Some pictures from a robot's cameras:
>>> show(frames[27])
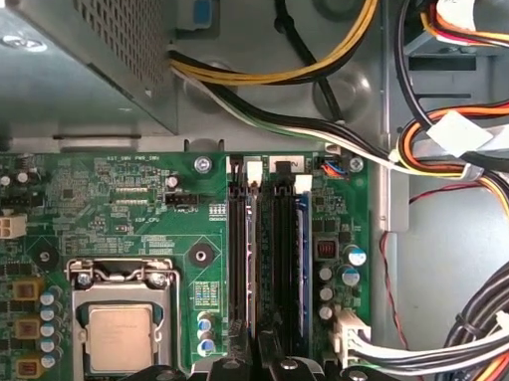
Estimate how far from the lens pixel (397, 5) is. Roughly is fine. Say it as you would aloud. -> nineteen centimetres
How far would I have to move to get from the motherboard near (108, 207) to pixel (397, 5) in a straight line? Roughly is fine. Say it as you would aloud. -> seventeen centimetres
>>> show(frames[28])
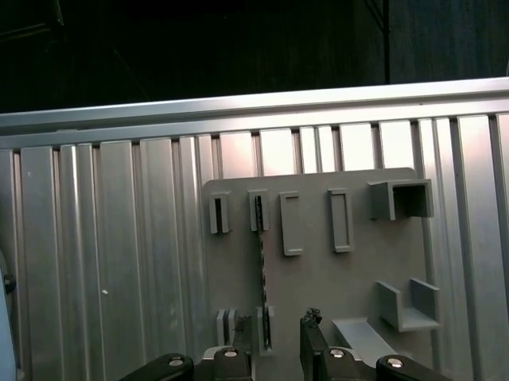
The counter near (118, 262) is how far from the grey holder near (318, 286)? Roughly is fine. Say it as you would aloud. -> nineteen centimetres
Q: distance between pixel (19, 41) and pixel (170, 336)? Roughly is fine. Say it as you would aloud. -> one hundred thirty-seven centimetres
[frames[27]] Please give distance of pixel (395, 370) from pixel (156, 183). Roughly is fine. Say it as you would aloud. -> thirteen centimetres
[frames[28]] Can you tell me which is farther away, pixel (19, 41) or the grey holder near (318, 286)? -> pixel (19, 41)
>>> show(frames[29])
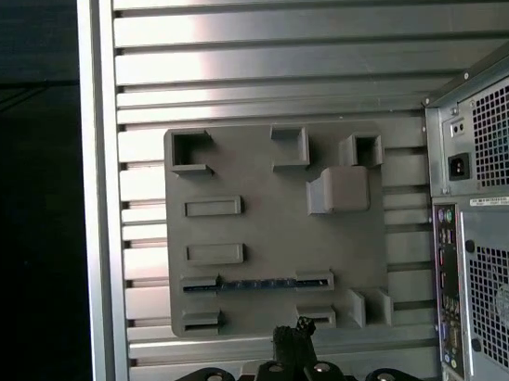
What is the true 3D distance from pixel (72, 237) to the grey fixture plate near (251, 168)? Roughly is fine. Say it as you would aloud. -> one hundred four centimetres
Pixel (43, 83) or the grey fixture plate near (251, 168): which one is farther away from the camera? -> pixel (43, 83)
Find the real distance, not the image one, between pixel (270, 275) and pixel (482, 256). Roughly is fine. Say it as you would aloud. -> nineteen centimetres
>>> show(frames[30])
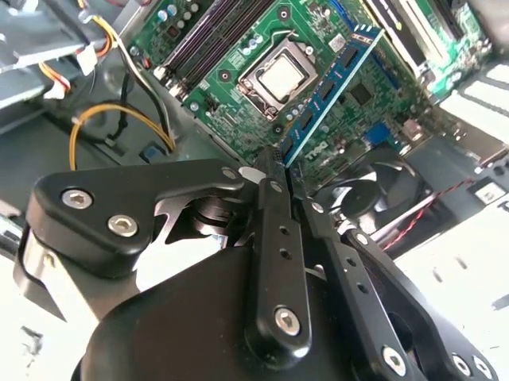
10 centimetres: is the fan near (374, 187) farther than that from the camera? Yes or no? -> yes
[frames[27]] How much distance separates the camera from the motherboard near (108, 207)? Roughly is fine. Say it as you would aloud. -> eighteen centimetres
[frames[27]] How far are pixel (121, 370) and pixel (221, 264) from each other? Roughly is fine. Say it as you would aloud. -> seven centimetres
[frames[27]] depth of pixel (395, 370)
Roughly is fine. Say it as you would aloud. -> sixteen centimetres
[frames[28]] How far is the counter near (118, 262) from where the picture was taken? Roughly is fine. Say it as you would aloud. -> thirty-one centimetres
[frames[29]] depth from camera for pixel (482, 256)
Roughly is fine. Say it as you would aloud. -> twenty-eight centimetres
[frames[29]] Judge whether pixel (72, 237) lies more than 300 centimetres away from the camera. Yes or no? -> no
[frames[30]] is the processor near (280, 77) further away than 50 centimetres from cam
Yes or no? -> no
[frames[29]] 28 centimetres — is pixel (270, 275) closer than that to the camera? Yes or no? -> no
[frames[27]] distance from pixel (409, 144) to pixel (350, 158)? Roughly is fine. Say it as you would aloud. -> three centimetres
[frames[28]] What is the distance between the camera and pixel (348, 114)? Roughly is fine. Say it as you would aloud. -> thirty-one centimetres
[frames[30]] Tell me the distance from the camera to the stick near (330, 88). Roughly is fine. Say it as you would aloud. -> sixteen centimetres
